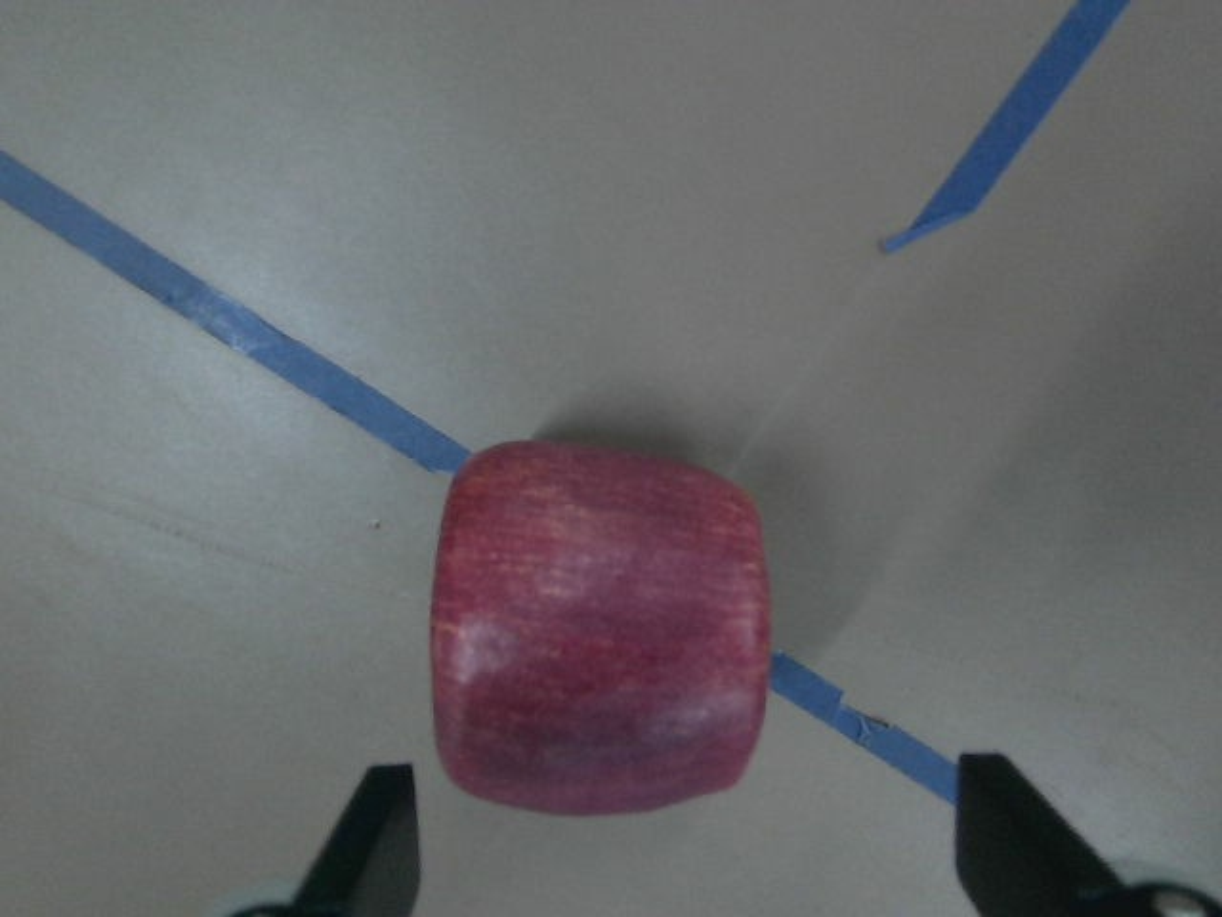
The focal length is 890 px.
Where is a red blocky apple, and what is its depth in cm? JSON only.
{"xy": [600, 591], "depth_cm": 16.3}
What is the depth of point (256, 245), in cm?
20.9
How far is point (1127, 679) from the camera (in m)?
0.228
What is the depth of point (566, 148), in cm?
20.3
